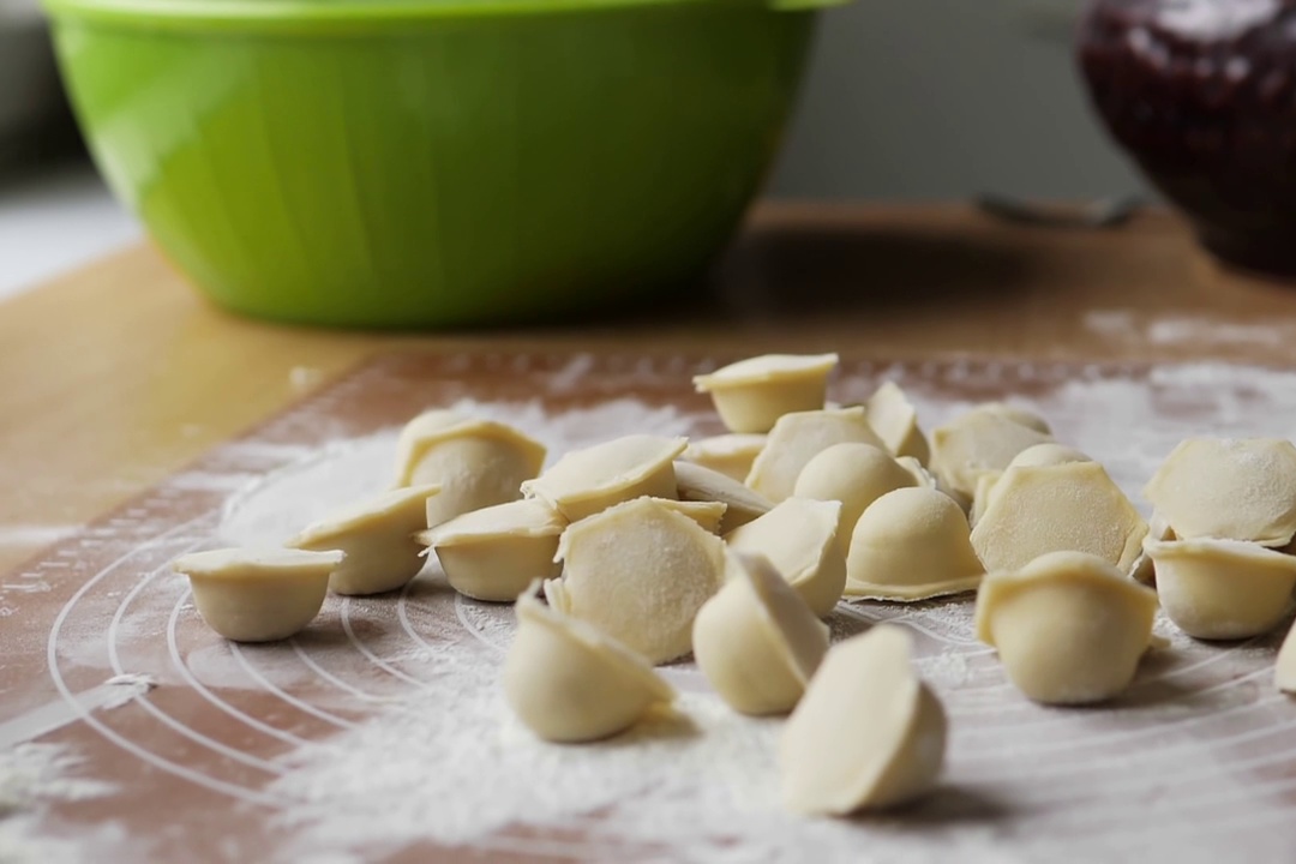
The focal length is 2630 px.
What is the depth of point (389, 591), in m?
0.585
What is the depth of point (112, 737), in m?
0.503
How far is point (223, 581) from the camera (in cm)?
54.3
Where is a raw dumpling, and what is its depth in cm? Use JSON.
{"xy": [864, 731], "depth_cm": 46.6}
